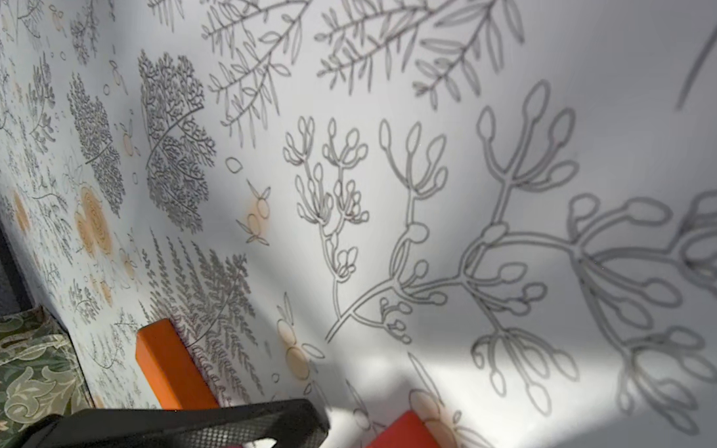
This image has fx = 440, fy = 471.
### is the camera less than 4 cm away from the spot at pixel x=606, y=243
No.

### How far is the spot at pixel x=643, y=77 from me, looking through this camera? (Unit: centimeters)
5.5 cm.

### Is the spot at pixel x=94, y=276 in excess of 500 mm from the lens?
No.

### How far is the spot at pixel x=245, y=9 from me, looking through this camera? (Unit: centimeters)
11.5 cm, roughly.

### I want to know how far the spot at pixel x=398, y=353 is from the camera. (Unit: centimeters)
10.4 cm or so.

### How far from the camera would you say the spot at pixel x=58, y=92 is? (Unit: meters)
That's 0.255 m.

